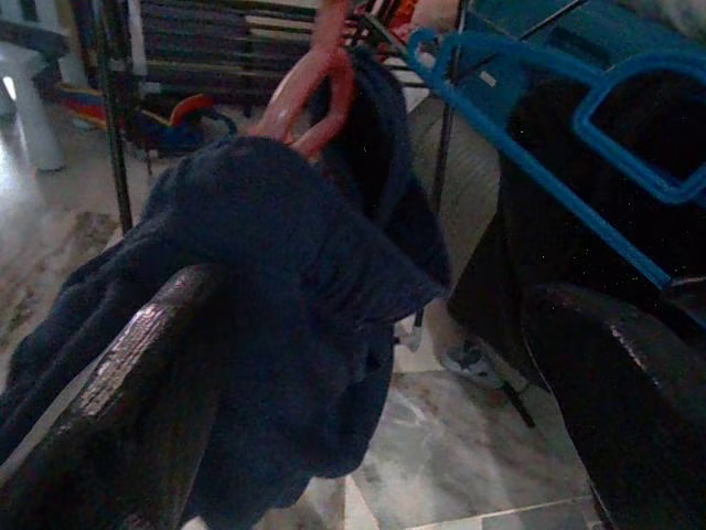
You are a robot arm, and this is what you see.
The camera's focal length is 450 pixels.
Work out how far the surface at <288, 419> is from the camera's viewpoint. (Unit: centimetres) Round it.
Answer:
12 cm
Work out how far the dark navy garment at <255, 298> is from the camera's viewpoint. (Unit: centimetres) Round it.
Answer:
11 cm
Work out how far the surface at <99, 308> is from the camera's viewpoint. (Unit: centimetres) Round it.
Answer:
10 cm
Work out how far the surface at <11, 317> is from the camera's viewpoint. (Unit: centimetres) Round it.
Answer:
76 cm
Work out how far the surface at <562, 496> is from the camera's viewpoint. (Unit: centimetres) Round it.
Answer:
77 cm
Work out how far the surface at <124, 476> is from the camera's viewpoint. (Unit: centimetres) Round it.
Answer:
6 cm
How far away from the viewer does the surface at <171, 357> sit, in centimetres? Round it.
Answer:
7 cm
